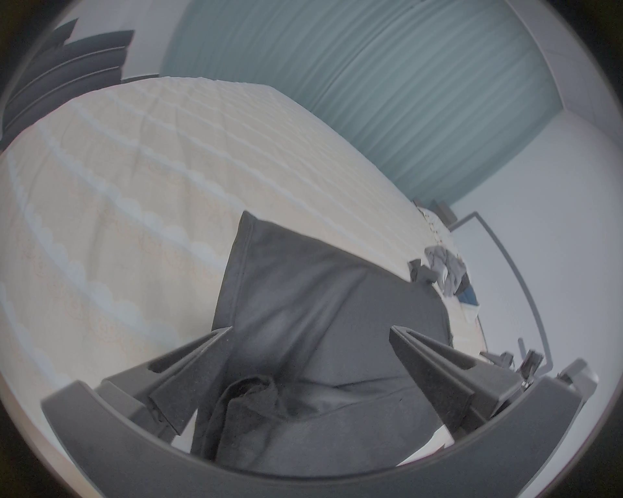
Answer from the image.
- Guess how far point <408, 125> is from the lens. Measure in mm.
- 1105 mm.
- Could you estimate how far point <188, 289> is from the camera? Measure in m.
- 0.115 m.
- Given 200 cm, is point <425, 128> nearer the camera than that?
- Yes.
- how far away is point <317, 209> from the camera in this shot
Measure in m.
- 0.288 m.
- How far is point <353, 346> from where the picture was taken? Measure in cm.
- 17.0 cm.
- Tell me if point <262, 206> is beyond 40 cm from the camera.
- No.
